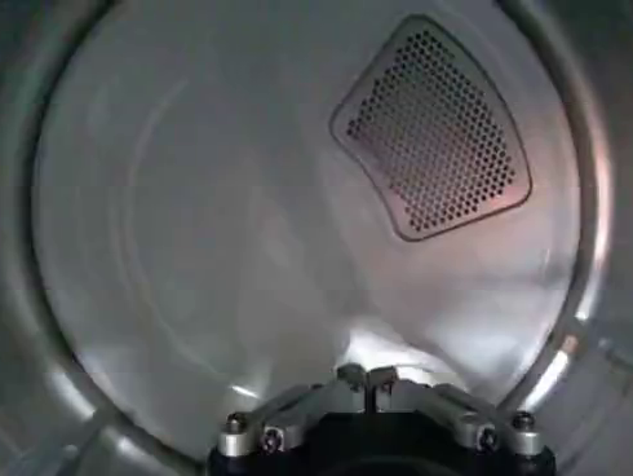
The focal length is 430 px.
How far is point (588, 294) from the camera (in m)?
0.445
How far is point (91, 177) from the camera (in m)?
0.456
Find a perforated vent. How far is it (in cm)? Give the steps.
Pixel: (421, 124)
Opposite edges: (377, 56), (482, 215)
Apparent size = √((482 - 377)² + (215 - 56)²) = 191 px
Physical size ≈ 19.5 cm
Depth = focal length · physical size / apparent size = 430 · 19.5 / 191 = 43.9 cm
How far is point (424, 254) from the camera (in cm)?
46.7
